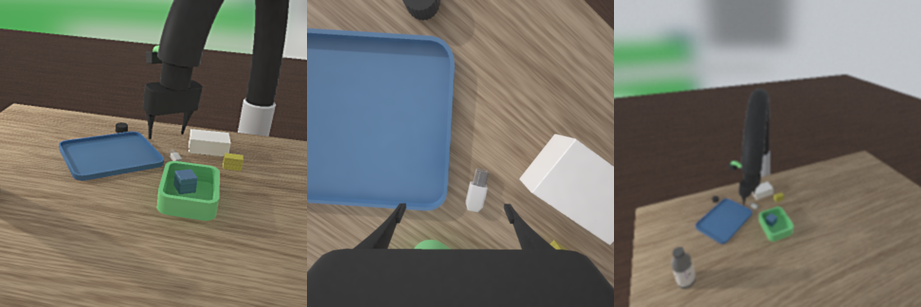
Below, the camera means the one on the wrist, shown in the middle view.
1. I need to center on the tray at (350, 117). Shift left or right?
Left.
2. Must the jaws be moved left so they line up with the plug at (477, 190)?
No
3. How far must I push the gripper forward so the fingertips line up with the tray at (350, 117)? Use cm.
Roughly 5.7 cm ahead of the tips.
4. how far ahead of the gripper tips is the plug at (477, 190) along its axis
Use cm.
4.0 cm forward.
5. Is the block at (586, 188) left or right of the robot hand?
Going by the photo, right.
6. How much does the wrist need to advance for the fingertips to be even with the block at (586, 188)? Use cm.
Estimated 1.7 cm.
